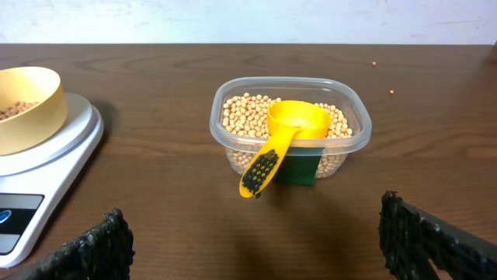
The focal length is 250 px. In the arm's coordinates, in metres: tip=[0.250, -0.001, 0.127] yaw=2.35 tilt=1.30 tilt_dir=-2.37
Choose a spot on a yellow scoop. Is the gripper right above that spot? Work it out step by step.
Yellow scoop: at (299, 120)
Spot straight below the gripper: below the image
Gap right in the image ≈ 0.059 m
Gap up in the image ≈ 0.172 m
Image right, in the arm's axes = (cos(yaw), sin(yaw)) = (cos(2.35), sin(2.35)) = (-0.703, 0.711)
Image up, in the arm's axes = (-sin(yaw), cos(yaw)) = (-0.711, -0.703)
Move = gap right × image right + gap up × image up = 0.059 × (-0.703, 0.711) + 0.172 × (-0.711, -0.703) = (-0.164, -0.079) m
Goal = tip + move = (0.250, -0.001) + (-0.164, -0.079) = (0.086, -0.080) m
Length of the move = √((-0.164)² + (-0.079)²) = 0.182 m
Lined up (within 0.02 m)? 0.182 ≥ 0.02, so no
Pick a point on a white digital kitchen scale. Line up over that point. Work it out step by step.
White digital kitchen scale: at (39, 170)
Spot straight below the gripper: below the image
Gap right in the image ≈ -0.217 m
Gap up in the image ≈ 0.129 m
Image right, in the arm's axes = (cos(yaw), sin(yaw)) = (cos(2.35), sin(2.35)) = (-0.703, 0.711)
Image up, in the arm's axes = (-sin(yaw), cos(yaw)) = (-0.711, -0.703)
Move = gap right × image right + gap up × image up = -0.217 × (-0.703, 0.711) + 0.129 × (-0.711, -0.703) = (0.061, -0.245) m
Goal = tip + move = (0.250, -0.001) + (0.061, -0.245) = (0.311, -0.246) m
Length of the move = √(0.061² + (-0.245)²) = 0.252 m
Lined up before moving (within 0.02 m)? 0.252 ≥ 0.02, so no
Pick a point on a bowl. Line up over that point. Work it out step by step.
Bowl: at (29, 84)
Spot straight below the gripper: below the image
Gap right in the image ≈ -0.268 m
Gap up in the image ≈ 0.228 m
Image right, in the arm's axes = (cos(yaw), sin(yaw)) = (cos(2.35), sin(2.35)) = (-0.703, 0.711)
Image up, in the arm's axes = (-sin(yaw), cos(yaw)) = (-0.711, -0.703)
Move = gap right × image right + gap up × image up = -0.268 × (-0.703, 0.711) + 0.228 × (-0.711, -0.703) = (0.026, -0.351) m
Goal = tip + move = (0.250, -0.001) + (0.026, -0.351) = (0.276, -0.352) m
Length of the move = √(0.026² + (-0.351)²) = 0.352 m
Lined up before moving (within 0.02 m)? 0.352 ≥ 0.02, so no
